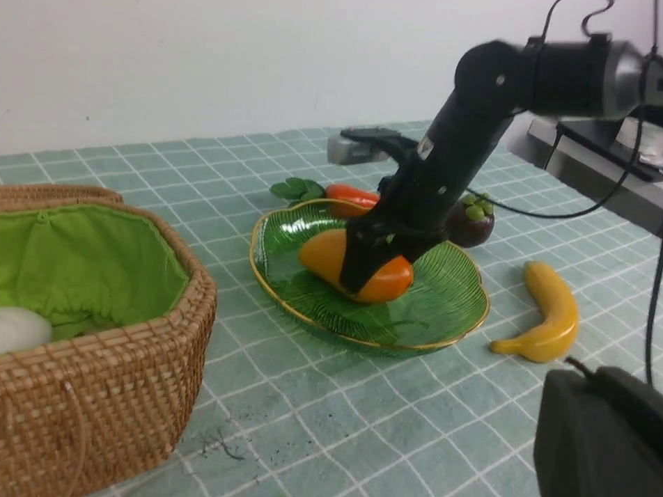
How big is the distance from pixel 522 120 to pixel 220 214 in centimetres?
83.9

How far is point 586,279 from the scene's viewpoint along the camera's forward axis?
76.2cm

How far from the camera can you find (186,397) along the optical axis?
41.0cm

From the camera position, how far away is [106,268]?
0.470 metres

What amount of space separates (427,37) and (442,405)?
0.648m

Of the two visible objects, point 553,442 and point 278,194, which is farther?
point 278,194

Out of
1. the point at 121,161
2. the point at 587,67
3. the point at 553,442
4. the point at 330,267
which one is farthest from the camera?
the point at 121,161

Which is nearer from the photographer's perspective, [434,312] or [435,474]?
[435,474]

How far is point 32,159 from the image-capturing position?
27.72 inches

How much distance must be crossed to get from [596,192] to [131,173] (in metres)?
0.916

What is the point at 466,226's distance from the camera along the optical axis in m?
0.747

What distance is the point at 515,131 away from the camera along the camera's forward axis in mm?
1323

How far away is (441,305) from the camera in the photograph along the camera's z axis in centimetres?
62.8

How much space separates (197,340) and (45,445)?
3.87 inches

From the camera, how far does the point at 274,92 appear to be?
0.868 m

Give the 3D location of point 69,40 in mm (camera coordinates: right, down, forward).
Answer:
(-274, -219, 671)

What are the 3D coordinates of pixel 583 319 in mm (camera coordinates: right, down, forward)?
(275, 78, 684)

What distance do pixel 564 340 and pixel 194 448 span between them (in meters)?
0.365

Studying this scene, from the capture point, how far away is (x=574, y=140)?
1269mm

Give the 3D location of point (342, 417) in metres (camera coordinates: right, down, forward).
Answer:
(0.008, 0.132, 0.487)

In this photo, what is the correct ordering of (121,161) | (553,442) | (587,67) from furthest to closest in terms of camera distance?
(121,161), (587,67), (553,442)

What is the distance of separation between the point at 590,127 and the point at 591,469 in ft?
4.360

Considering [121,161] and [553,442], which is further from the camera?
[121,161]
